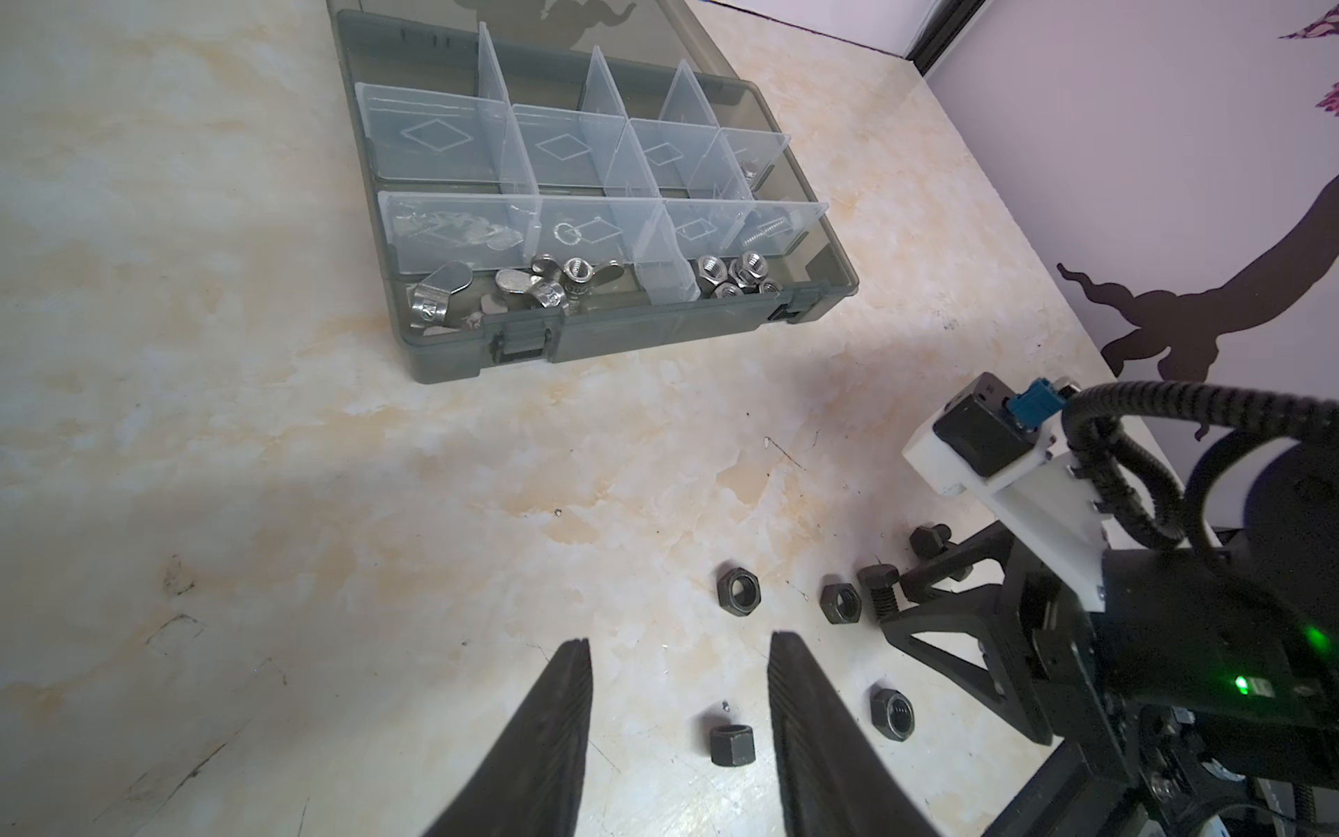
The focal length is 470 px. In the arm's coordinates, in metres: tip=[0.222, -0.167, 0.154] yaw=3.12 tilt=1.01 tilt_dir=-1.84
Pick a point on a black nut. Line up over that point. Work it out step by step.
Black nut: pixel (736, 585)
Going straight down, the gripper lands at: (553, 672)
Gap right in the picture ≈ 0.096 m
Gap up in the picture ≈ 0.039 m
Picture right, in the arm's axes = (cos(yaw), sin(yaw)) = (cos(3.12), sin(3.12)) = (-1.000, 0.022)
Picture up, in the arm's axes = (-sin(yaw), cos(yaw)) = (-0.022, -1.000)
Move = gap right * picture right + gap up * picture up = 0.096 * (-1.000, 0.022) + 0.039 * (-0.022, -1.000) = (-0.097, -0.037) m
Goal = tip + move = (0.222, -0.167) + (-0.097, -0.037) = (0.125, -0.204) m
Length of the move = sqrt((-0.097)^2 + (-0.037)^2) = 0.104 m
Lined up already (within 0.02 m)? 0.104 >= 0.02, so no
